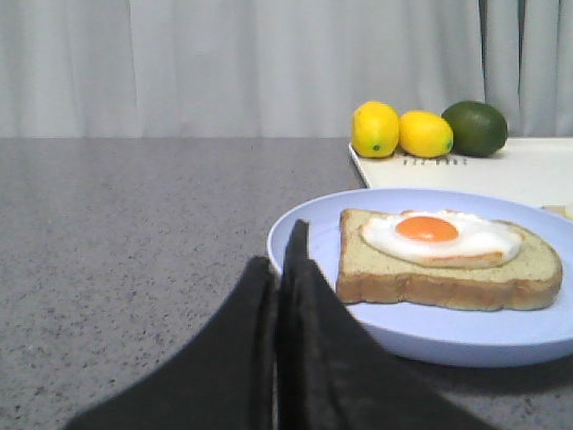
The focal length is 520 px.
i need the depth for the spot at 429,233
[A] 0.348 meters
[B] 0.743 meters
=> A
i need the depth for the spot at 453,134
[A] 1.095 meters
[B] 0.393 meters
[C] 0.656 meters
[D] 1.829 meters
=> C
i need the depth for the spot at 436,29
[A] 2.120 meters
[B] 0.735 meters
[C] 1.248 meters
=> B
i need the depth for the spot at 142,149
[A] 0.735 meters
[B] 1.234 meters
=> A
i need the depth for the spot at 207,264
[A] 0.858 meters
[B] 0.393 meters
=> B
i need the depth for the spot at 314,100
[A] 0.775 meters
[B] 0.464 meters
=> A
